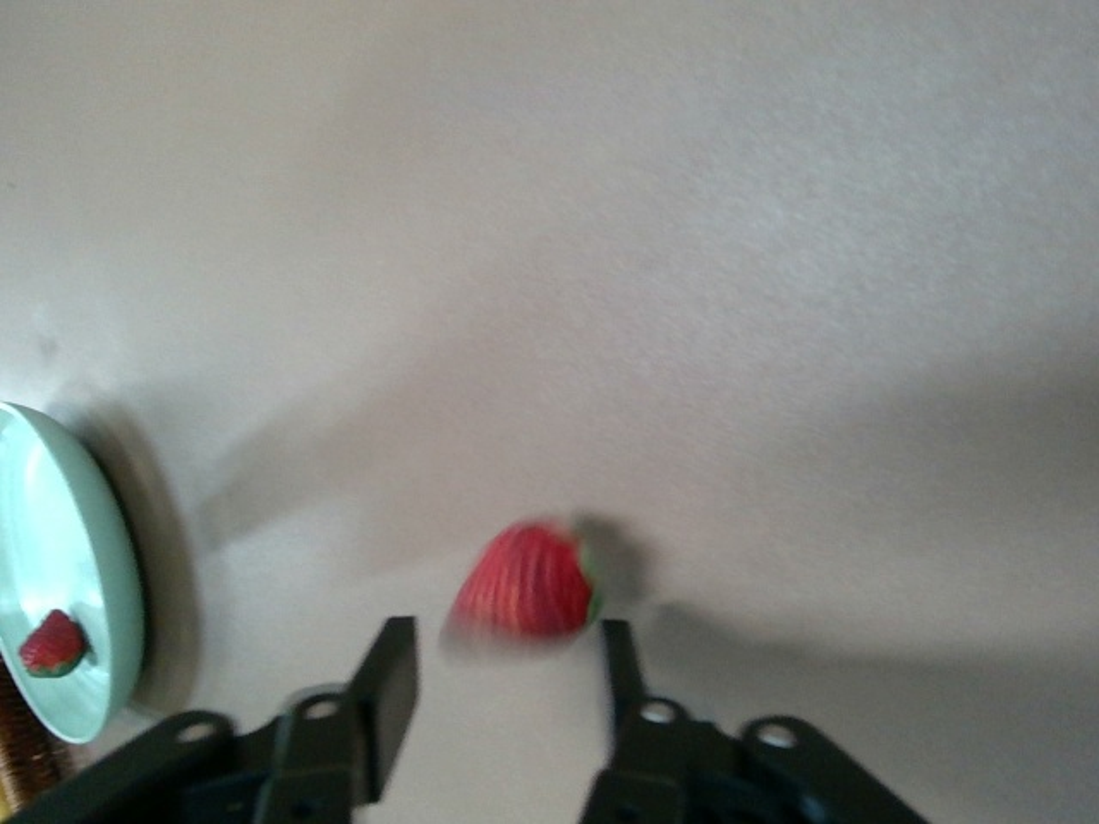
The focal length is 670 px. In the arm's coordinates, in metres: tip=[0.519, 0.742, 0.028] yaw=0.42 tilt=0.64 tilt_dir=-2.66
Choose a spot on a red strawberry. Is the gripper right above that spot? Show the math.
Red strawberry: at (55, 648)
Spot straight below the gripper: (513, 654)
Offset right in the picture ≈ -0.372 m
Offset up in the picture ≈ -0.115 m
Picture right, in the arm's axes = (cos(yaw), sin(yaw)) = (cos(0.42), sin(0.42)) = (0.913, 0.408)
Picture up, in the arm's axes = (-sin(yaw), cos(yaw)) = (-0.408, 0.913)
Move = offset right * picture right + offset up * picture up = -0.372 * (0.913, 0.408) + (-0.115) * (-0.408, 0.913) = (-0.293, -0.257) m
Goal = tip + move = (0.519, 0.742) + (-0.293, -0.257) = (0.226, 0.485) m
Length of the move = sqrt((-0.293)^2 + (-0.257)^2) = 0.390 m
Lined up (within 0.02 m)? 0.390 >= 0.02, so no
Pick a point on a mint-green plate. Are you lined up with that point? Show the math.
Mint-green plate: at (66, 553)
Spot straight below the gripper: (513, 654)
Offset right in the picture ≈ -0.381 m
Offset up in the picture ≈ -0.061 m (measured parallel to the ground, though from here the point appears above the landing spot)
Picture right, in the arm's axes = (cos(yaw), sin(yaw)) = (cos(0.42), sin(0.42)) = (0.913, 0.408)
Picture up, in the arm's axes = (-sin(yaw), cos(yaw)) = (-0.408, 0.913)
Move = offset right * picture right + offset up * picture up = -0.381 * (0.913, 0.408) + (-0.061) * (-0.408, 0.913) = (-0.323, -0.211) m
Goal = tip + move = (0.519, 0.742) + (-0.323, -0.211) = (0.196, 0.531) m
Length of the move = sqrt((-0.323)^2 + (-0.211)^2) = 0.386 m
Lined up (within 0.02 m)? 0.386 >= 0.02, so no
